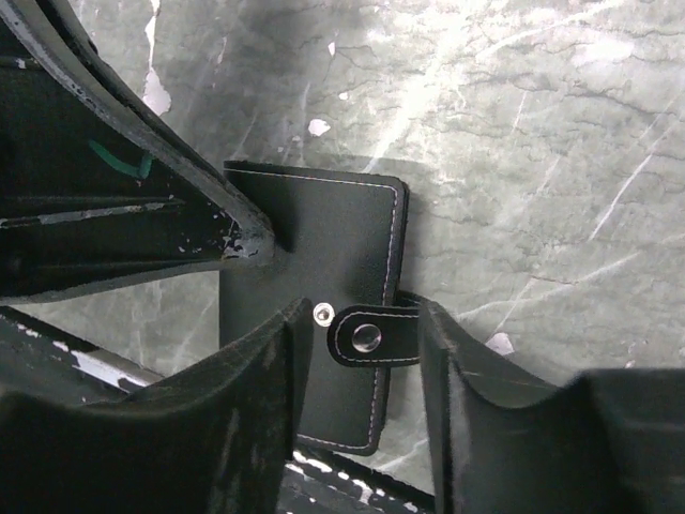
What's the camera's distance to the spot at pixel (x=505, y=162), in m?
approximately 0.154 meters
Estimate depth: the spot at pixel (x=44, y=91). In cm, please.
approximately 12.4 centimeters
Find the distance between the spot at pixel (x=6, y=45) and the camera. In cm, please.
approximately 11.6 centimeters
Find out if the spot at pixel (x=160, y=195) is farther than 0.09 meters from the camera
yep
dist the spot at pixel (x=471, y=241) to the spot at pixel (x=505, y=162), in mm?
approximately 30 millimeters
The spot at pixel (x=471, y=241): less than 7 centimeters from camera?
nope
